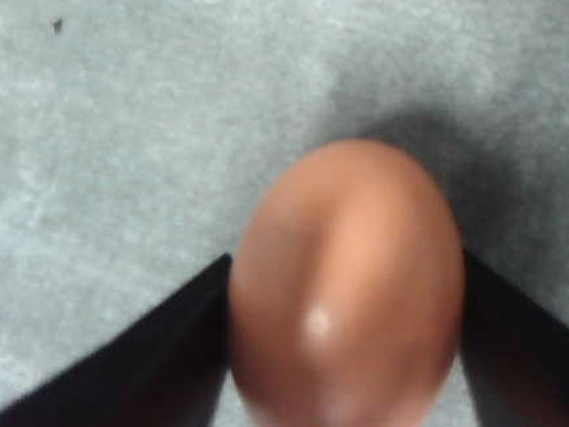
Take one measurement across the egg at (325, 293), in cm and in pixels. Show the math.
Actual size ≈ 3.8 cm
Opposite edges: (229, 293), (463, 293)
Size in the image = 463 − 229 = 234 px
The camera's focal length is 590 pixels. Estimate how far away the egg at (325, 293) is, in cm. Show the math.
Depth = focal length × actual size / size in the image = 590 × 3.8 / 234 = 9.6 cm
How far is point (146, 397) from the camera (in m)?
0.077
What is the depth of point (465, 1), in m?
0.130
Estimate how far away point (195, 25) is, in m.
0.145
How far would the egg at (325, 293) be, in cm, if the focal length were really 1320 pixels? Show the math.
Depth = focal length × actual size / size in the image = 1320 × 3.8 / 234 = 21.4 cm
